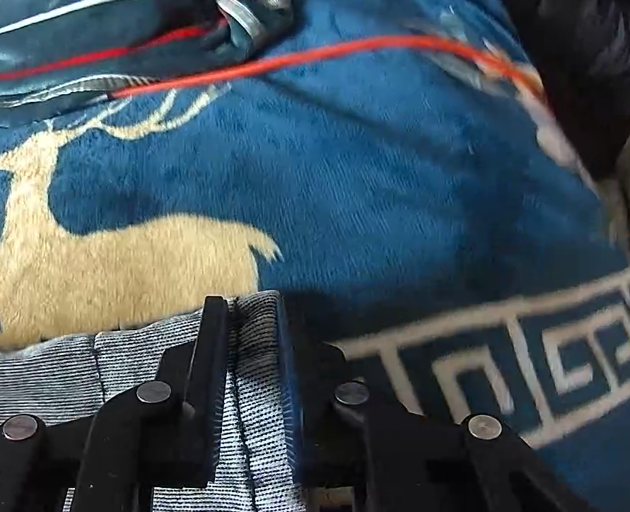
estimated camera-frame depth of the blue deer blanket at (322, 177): 8 inches
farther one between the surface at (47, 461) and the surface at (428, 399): the surface at (428, 399)
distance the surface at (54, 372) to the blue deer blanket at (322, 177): 6 inches
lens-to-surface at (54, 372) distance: 5 inches
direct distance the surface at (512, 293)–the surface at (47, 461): 7 inches
